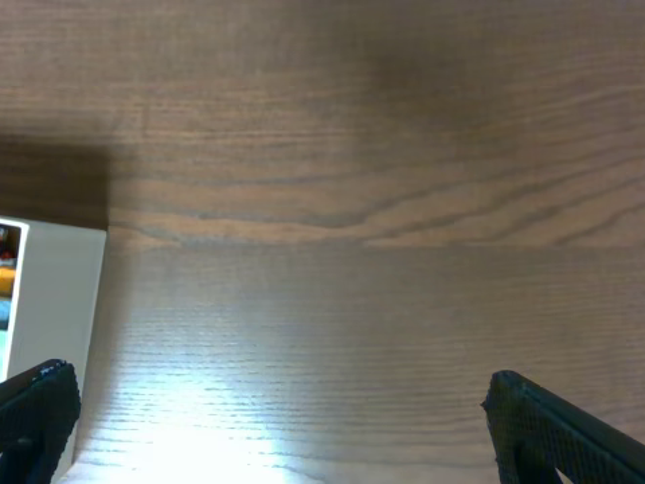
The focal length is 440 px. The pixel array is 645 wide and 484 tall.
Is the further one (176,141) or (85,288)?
(176,141)

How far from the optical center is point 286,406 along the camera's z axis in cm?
33.0

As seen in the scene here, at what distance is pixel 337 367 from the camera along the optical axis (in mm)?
333

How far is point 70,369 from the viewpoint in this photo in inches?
3.67

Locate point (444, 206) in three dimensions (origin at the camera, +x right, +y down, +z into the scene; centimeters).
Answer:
(9.1, -2.7, 34.1)

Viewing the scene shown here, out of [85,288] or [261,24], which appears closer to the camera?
[85,288]

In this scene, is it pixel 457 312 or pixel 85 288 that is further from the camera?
pixel 457 312

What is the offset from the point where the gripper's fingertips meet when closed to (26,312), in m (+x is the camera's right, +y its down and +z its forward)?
(-0.160, 0.006, 0.139)

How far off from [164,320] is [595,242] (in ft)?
1.089

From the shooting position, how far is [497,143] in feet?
1.132

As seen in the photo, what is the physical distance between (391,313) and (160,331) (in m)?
0.177

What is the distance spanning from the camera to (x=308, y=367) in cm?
33.1

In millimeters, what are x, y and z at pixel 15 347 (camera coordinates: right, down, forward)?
(-173, 60, 229)

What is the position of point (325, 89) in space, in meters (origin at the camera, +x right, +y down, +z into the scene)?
(0.002, -0.118, 0.338)

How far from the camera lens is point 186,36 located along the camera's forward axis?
0.332m

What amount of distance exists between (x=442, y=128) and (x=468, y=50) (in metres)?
0.064

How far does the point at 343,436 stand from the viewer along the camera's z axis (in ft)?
1.089

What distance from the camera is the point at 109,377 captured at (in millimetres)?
321

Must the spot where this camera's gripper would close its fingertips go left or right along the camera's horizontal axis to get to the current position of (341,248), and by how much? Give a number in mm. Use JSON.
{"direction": "right", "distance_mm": 24}

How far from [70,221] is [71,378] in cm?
27.3

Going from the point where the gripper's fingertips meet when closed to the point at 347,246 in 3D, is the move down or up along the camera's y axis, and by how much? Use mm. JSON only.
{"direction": "up", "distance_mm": 31}

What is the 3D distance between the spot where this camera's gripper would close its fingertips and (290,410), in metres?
0.254

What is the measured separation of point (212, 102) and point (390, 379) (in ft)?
0.826

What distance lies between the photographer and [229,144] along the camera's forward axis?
0.332 meters

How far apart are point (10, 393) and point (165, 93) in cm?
30.1
